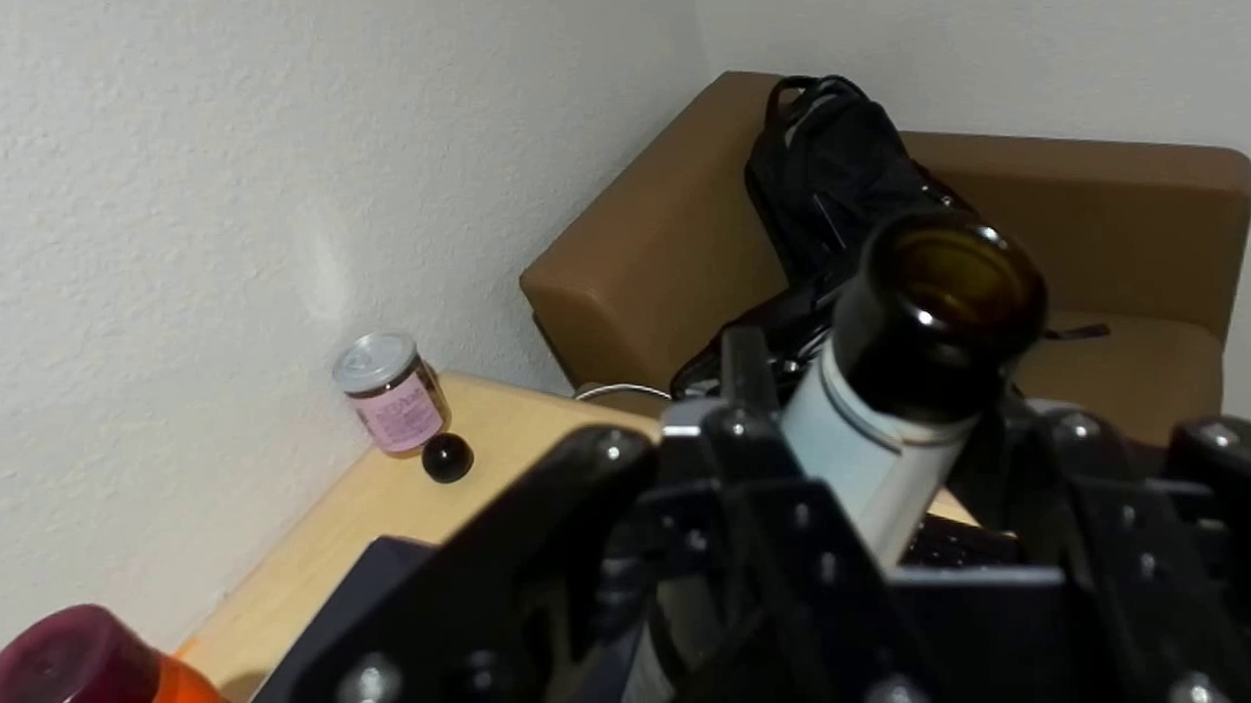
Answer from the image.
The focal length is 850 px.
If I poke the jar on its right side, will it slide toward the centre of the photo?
no
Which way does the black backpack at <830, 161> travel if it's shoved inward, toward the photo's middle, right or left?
left
